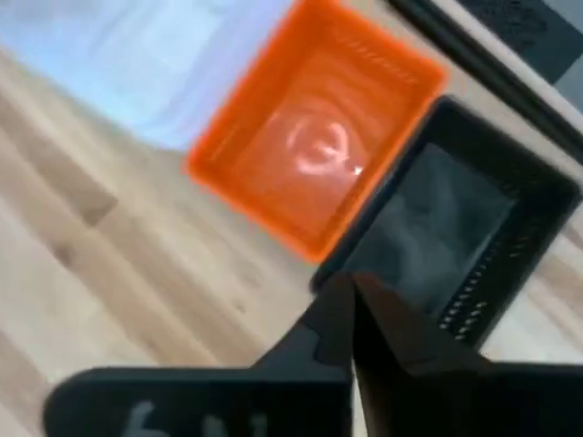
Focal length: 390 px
lens-to-spot at pixel (143, 180) distance ... 15 inches
lens-to-spot at pixel (66, 319) distance ... 15 inches
lens-to-spot at pixel (242, 362) distance ... 15 inches
